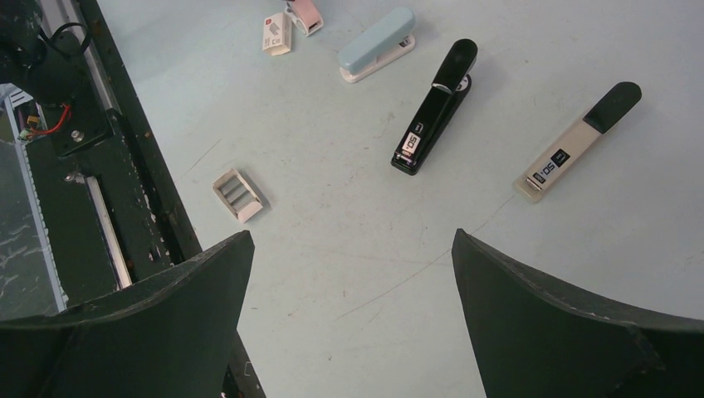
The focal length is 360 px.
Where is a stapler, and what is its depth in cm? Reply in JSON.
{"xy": [384, 41], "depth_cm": 42.1}
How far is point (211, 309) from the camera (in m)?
0.106
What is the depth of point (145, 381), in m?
0.072
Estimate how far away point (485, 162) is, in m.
0.409
